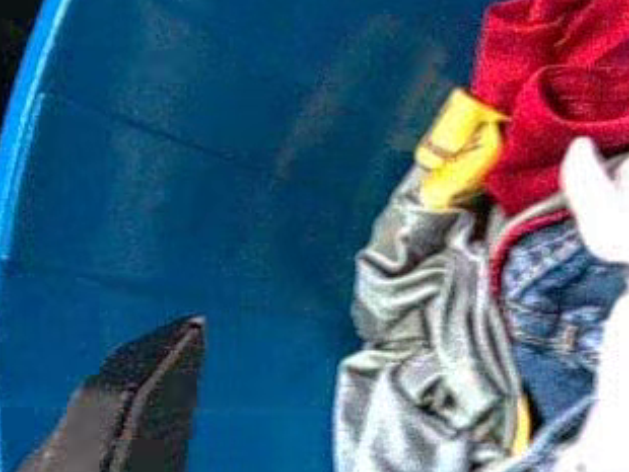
Which is nearer to us in this shot, the point at (343, 156) or the point at (169, 132)?
point at (169, 132)

Which is nearer to us in this shot, the point at (370, 446) or the point at (43, 19)?
point at (43, 19)

How far back from the lens is the point at (617, 15) in inches?
9.7

Measure how far the point at (617, 15) and the point at (169, 132) are from each other. [inches]
5.8

Camera distance of the point at (59, 268) in inches?
9.8

Can you tell how far the point at (567, 385) is from the camera in inches?
9.7

